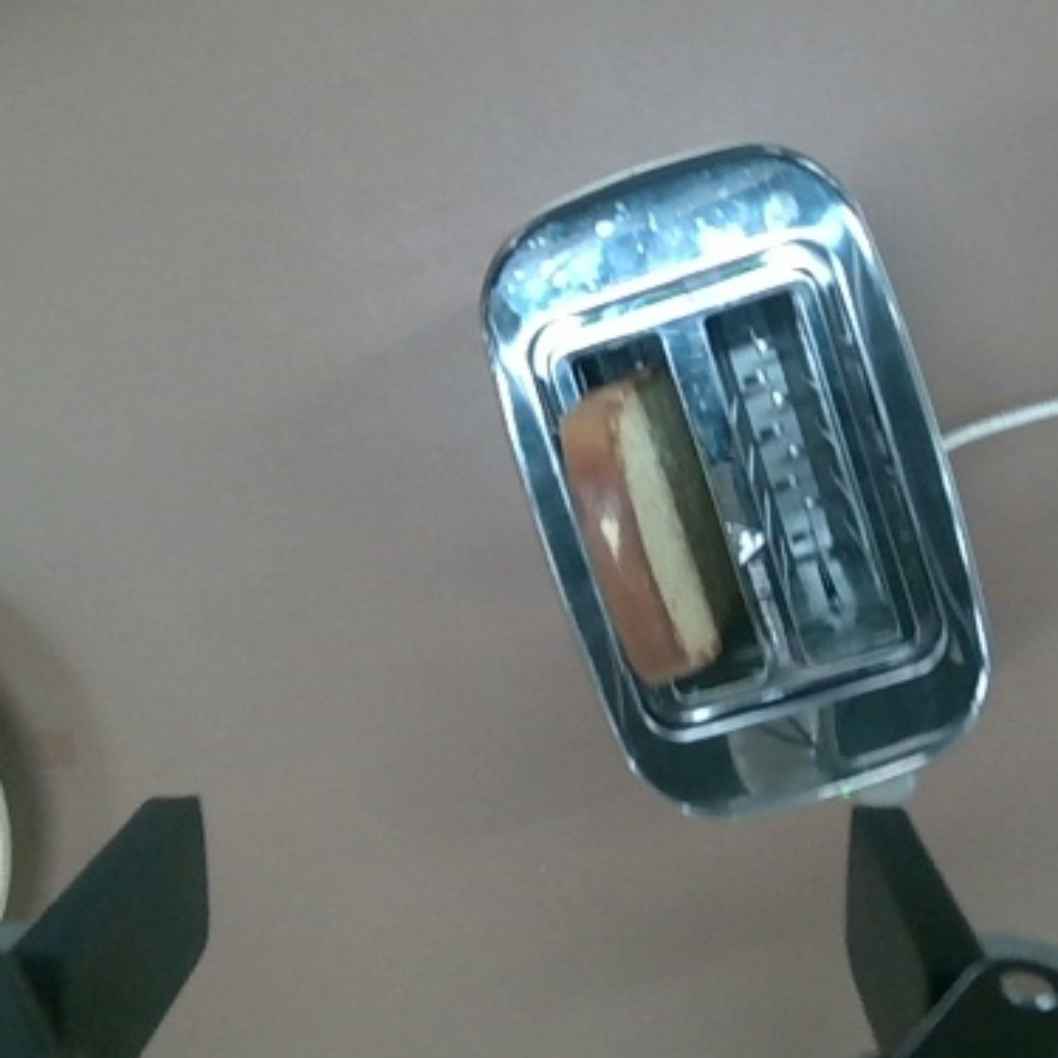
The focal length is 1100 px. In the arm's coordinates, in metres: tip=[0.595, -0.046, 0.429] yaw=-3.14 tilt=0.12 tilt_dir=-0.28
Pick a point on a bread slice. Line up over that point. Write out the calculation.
Bread slice: at (639, 486)
Going straight down, the gripper lands at: (644, 558)
Offset right in the image ≈ -0.003 m
Offset up in the image ≈ 0.023 m
Image right, in the arm's axes = (cos(yaw), sin(yaw)) = (cos(-3.14), sin(-3.14)) = (-1.000, -0.002)
Image up, in the arm's axes = (-sin(yaw), cos(yaw)) = (0.002, -1.000)
Move = offset right × image right + offset up × image up = -0.003 × (-1.000, -0.002) + 0.023 × (0.002, -1.000) = (0.003, -0.023) m
Goal = tip + move = (0.595, -0.046) + (0.003, -0.023) = (0.598, -0.069) m
Distance to move = √(0.003² + (-0.023)²) = 0.023 m
Lined up to begin with (within 0.02 m)? 0.023 ≥ 0.02, so no
